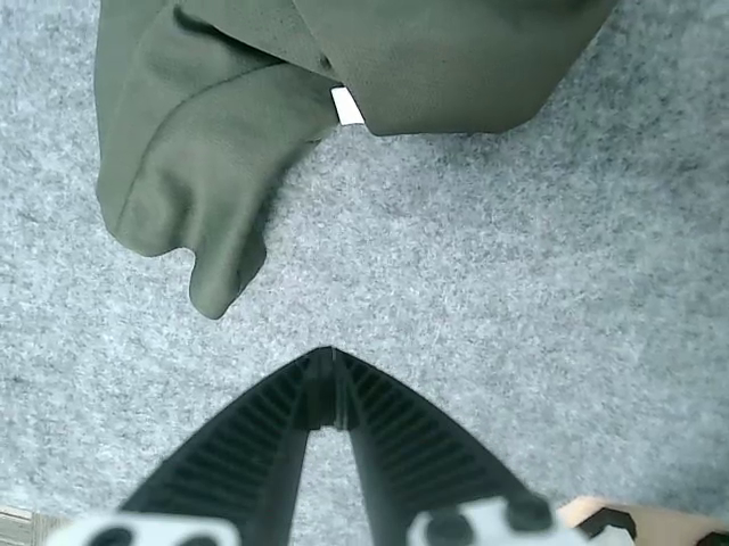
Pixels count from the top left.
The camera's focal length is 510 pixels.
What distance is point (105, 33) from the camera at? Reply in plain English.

From the lens, point (105, 33) is about 18cm away.

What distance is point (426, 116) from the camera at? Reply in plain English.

From the lens, point (426, 116) is about 17cm away.

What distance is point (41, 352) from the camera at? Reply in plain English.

From the lens, point (41, 352) is about 24cm away.

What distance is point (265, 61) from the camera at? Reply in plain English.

From the lens, point (265, 61) is about 17cm away.

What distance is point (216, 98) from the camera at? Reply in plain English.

From the lens, point (216, 98) is about 16cm away.

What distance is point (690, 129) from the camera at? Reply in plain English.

From the lens, point (690, 129) is about 19cm away.

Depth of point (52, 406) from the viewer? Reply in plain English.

The depth at point (52, 406) is 24cm.

